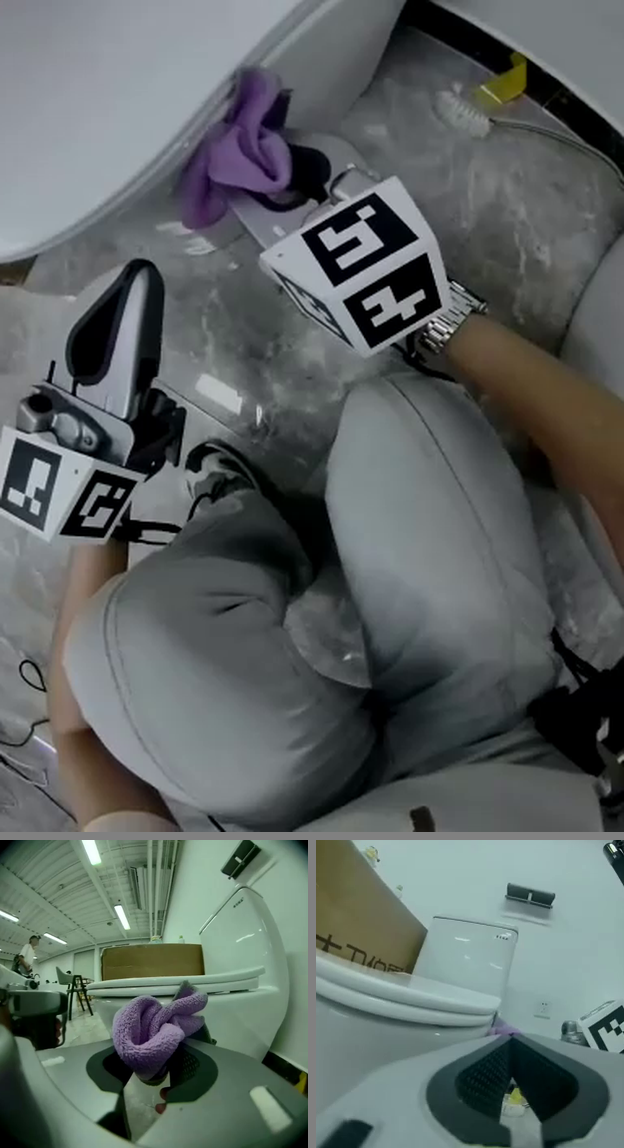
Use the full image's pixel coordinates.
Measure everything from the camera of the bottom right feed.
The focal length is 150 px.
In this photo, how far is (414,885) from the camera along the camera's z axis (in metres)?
0.94

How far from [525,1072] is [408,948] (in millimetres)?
580

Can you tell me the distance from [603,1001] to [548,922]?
555mm

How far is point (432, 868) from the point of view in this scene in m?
0.93

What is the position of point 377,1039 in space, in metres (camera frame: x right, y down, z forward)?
(-0.068, 0.035, 0.109)

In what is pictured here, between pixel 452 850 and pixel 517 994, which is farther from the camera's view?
pixel 452 850

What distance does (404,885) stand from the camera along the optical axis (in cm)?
96.6

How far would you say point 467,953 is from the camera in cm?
53.3

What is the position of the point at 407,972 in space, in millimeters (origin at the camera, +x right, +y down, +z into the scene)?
(-251, -80, 596)

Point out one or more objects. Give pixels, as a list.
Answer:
- toilet (364, 1010)

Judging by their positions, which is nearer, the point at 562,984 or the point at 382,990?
the point at 382,990

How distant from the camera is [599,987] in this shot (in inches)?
24.65

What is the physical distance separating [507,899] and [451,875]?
48.0 centimetres

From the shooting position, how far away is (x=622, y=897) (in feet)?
1.93

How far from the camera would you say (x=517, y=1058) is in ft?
0.34

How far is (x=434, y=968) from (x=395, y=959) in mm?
140

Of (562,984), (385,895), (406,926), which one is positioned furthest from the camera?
(562,984)

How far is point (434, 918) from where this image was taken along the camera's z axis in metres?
0.58
